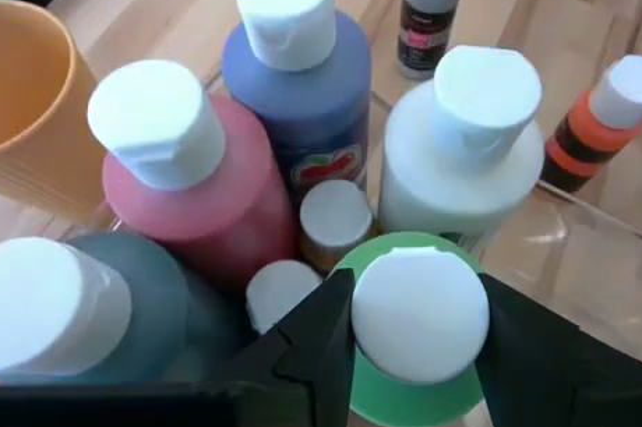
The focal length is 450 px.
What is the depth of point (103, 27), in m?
0.330
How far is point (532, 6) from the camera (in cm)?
34.7
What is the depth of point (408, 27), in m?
0.279
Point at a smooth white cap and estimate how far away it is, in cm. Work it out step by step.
Location: (420, 313)
Endpoints: (352, 315), (489, 315)
Size in pixels = 489 - 352 = 137 px
Real size ~ 2.7 cm
Distance from the camera = focal length * real size / size in pixels = 450 * 2.7 / 137 = 8.9 cm
